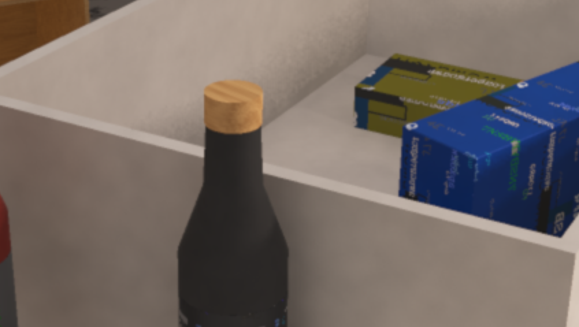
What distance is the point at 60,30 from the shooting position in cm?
241.5

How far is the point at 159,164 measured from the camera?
30.27 inches

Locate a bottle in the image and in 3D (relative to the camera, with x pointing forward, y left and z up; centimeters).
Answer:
(233, 303), at (70.2, 3.0, -7.3)

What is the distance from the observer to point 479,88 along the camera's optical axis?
1178 mm

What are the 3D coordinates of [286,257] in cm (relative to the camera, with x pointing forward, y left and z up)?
(71.5, 0.1, -5.1)

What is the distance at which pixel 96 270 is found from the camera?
826mm

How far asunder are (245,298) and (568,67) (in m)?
0.35

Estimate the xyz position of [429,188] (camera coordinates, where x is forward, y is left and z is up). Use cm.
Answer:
(84.3, -8.9, -1.6)

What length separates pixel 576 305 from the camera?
690mm

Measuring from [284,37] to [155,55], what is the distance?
0.21 m

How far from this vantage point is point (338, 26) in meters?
1.29

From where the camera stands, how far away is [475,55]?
51.35 inches

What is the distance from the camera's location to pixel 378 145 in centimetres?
116.5

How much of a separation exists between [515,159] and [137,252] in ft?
0.79
